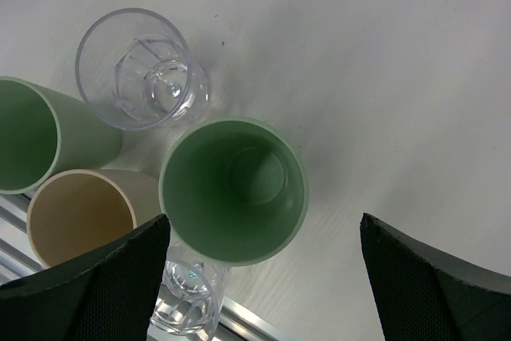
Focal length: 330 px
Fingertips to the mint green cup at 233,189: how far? ~16.6cm
